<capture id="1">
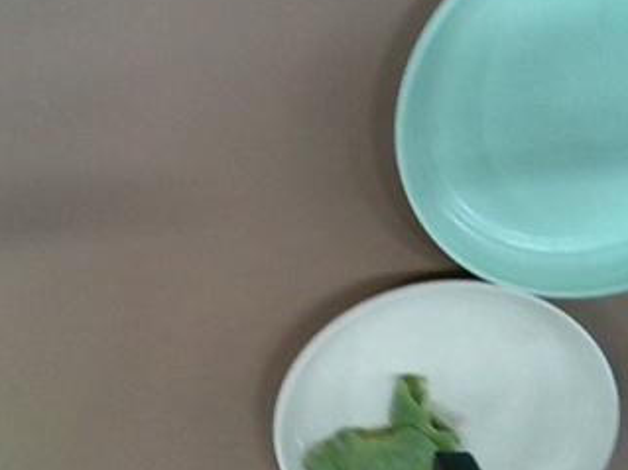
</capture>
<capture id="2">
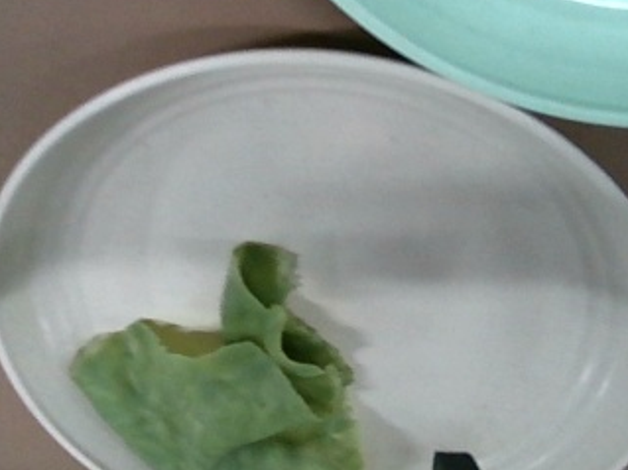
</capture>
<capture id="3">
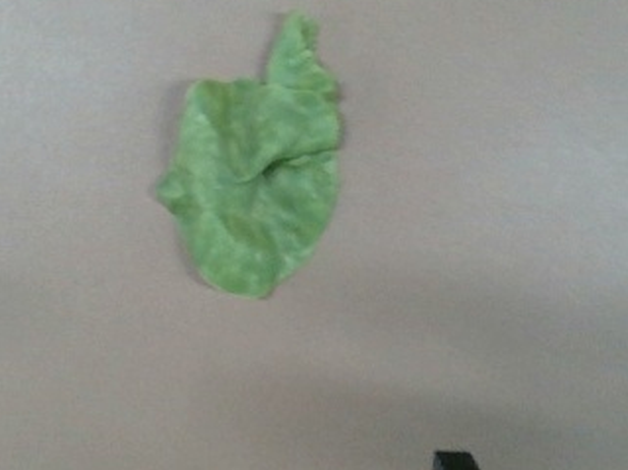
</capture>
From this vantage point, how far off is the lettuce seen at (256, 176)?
39.3 cm
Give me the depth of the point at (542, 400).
43.3 cm
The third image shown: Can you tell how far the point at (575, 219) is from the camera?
42.5 cm
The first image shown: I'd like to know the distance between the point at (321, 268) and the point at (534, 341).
13.2 cm
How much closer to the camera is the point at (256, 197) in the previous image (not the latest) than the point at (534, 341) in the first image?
24.0 cm
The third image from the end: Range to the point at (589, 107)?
38.9 cm
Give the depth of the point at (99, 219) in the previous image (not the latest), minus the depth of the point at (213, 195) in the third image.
-16.7 cm
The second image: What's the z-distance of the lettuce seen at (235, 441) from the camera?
25.0 cm
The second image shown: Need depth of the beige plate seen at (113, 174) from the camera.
21.5 cm
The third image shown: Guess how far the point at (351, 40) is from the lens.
40.4 cm
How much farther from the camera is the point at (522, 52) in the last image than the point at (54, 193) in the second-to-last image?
20.3 cm
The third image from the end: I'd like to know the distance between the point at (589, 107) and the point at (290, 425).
24.4 cm
